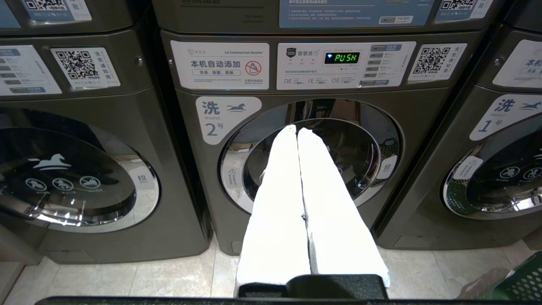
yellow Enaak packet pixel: Not visible
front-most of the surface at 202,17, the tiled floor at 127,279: The surface at 202,17
